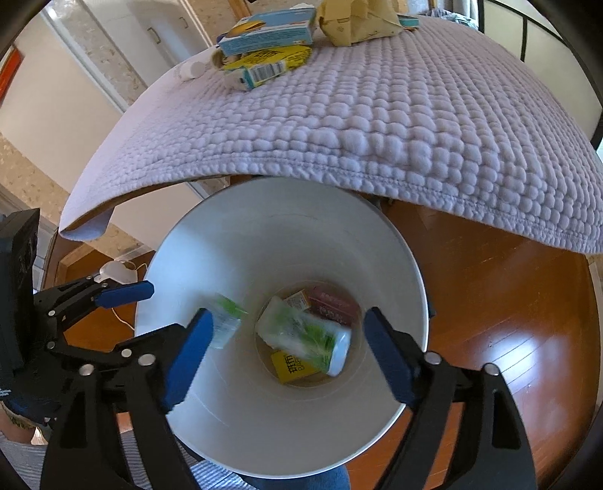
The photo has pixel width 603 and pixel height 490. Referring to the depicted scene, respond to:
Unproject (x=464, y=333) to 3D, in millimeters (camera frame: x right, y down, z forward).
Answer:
(647, 296, 655)

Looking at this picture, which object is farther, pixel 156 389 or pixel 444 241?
pixel 444 241

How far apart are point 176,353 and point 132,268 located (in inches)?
65.81

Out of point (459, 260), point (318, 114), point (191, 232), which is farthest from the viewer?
point (459, 260)

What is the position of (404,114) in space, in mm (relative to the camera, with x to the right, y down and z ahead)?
(63, -78, 101)

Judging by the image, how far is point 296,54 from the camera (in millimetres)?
150

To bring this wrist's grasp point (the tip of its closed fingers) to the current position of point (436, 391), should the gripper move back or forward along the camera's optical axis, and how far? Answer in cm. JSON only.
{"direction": "back", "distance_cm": 7.6}

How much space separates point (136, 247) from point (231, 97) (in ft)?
4.969

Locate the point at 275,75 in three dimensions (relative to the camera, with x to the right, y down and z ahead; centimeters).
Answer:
(-1.3, -15.1, 15.4)

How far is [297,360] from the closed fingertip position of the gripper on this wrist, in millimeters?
261

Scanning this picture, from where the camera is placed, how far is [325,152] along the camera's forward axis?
0.368 feet

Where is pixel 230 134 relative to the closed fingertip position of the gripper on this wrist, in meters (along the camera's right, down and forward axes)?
(-0.040, -0.114, 0.004)

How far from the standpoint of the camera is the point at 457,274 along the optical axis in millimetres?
745

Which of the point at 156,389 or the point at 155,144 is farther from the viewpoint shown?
the point at 155,144

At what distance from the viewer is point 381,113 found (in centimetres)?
10.6

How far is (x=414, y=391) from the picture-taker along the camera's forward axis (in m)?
0.061

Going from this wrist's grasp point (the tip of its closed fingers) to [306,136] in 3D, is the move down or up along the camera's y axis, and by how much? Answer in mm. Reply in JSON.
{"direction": "up", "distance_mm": 100}

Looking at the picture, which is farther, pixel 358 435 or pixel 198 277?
pixel 198 277

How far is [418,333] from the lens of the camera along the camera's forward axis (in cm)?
12.8

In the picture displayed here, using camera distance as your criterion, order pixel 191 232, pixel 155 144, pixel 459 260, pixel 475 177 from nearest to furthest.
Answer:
pixel 475 177
pixel 155 144
pixel 191 232
pixel 459 260

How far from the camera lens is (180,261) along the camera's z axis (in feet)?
0.818

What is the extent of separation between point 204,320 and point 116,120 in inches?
34.74

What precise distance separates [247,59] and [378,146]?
0.168 meters

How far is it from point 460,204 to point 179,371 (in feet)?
0.499

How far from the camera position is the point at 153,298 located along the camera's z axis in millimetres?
225

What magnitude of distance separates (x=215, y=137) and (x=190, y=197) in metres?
0.911

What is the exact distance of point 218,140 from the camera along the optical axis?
0.136 metres
